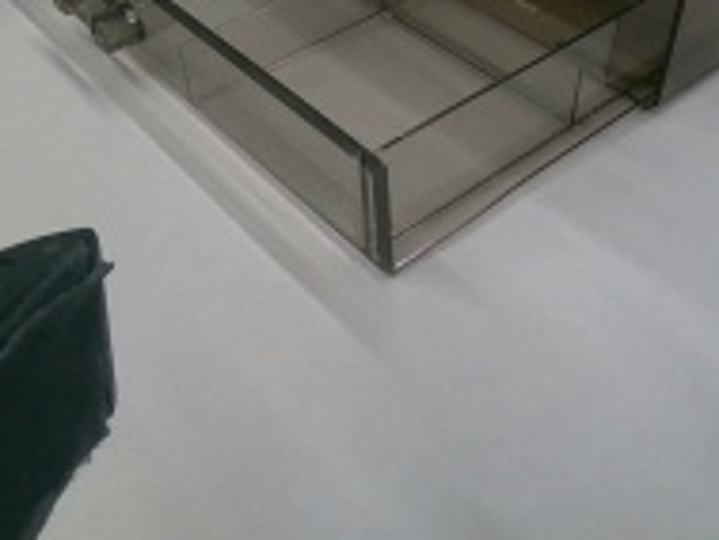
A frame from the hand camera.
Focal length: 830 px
Locate the drawer and estimate the distance from the camera (meters).
=> 233,85, 0.184 metres
